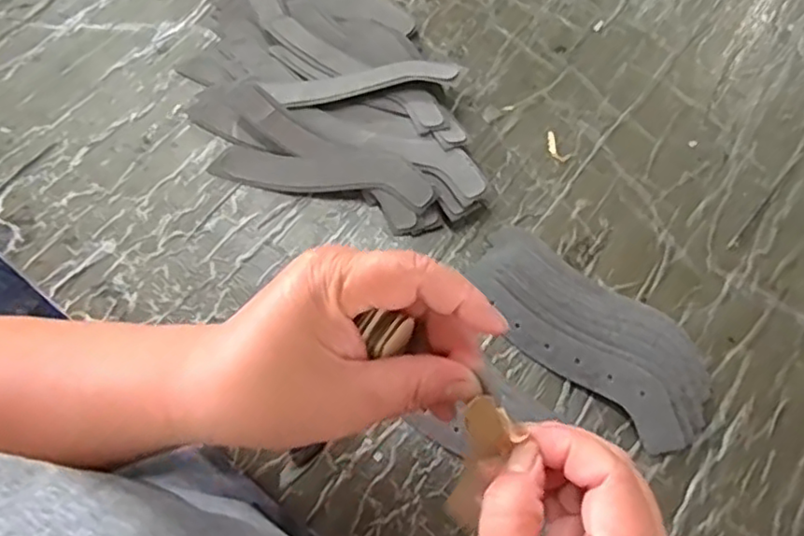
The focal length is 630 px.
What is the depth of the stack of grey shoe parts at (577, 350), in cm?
42.8
